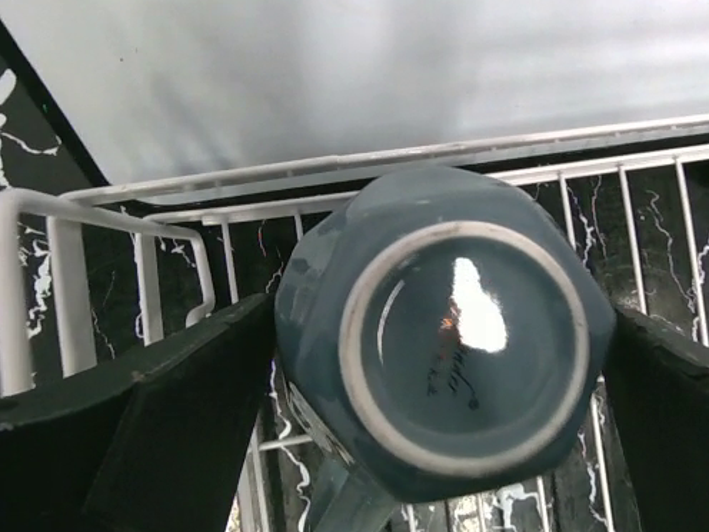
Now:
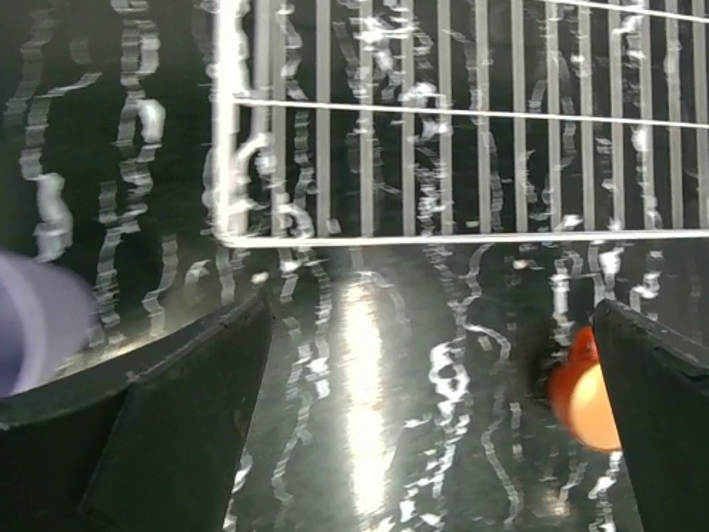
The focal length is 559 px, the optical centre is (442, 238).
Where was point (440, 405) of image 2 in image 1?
out of view
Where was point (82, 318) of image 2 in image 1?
out of view
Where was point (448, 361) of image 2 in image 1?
out of view
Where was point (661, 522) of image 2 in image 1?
on the gripper
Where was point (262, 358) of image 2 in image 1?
on the gripper
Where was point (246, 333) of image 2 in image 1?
on the gripper
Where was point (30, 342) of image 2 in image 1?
out of view
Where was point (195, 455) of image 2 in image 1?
on the gripper
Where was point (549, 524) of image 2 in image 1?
out of view
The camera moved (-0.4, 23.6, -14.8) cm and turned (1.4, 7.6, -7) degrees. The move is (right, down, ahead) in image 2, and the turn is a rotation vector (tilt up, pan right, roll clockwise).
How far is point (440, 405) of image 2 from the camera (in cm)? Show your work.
Match in image 1: out of view, so can't triangulate
Estimated depth ~ 40.3 cm
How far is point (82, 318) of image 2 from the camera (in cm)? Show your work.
Match in image 1: out of view, so can't triangulate
Estimated depth ~ 32.5 cm
